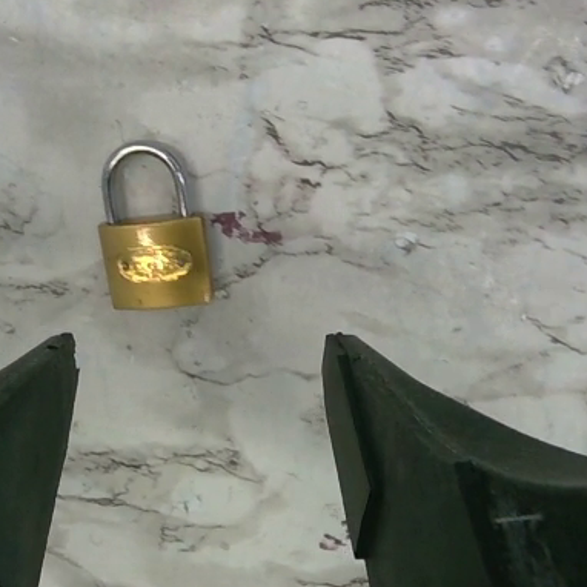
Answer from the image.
Where should a highlight box go to cover the brass padlock, left or right?
1) left
2) right
1
Using clock directions with 12 straight ahead, is the brass padlock nearer 9 o'clock or 3 o'clock for someone behind the camera facing the same way?
1) 9 o'clock
2) 3 o'clock
1
